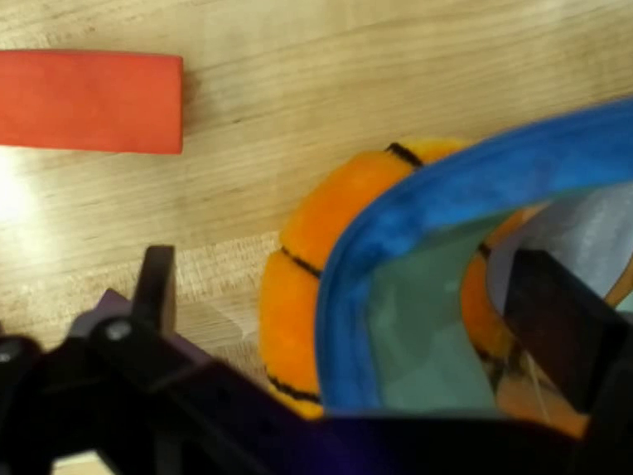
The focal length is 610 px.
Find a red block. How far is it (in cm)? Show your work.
Location: (62, 99)
Edge pixels: (76, 149), (80, 51)
Size in pixels = √((80 − 76)² + (149 − 51)²) = 98 px
Real size ≈ 3.7 cm
Depth = focal length × real size / size in pixels = 610 × 3.7 / 98 = 23.0 cm
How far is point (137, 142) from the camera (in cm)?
23.4
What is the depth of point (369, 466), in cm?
7.5
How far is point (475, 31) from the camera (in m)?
0.25
